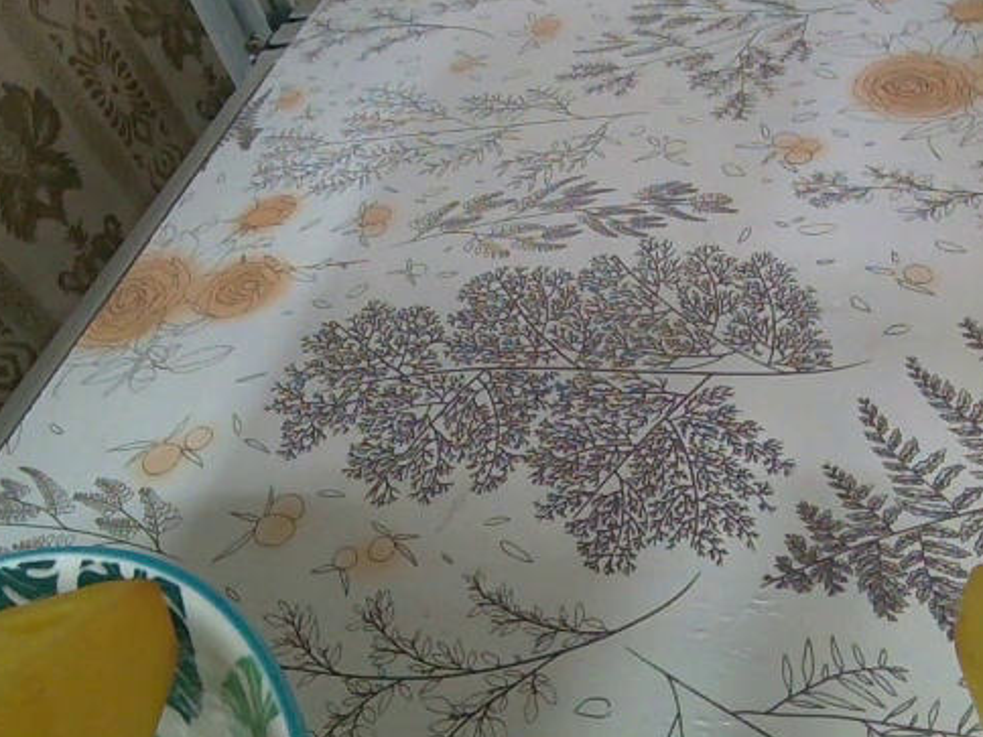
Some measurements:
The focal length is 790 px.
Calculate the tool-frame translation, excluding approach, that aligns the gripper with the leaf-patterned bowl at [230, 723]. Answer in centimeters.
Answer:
5.5 to the left / 4.6 down
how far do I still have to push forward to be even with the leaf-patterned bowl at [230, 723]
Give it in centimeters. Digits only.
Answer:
1.9
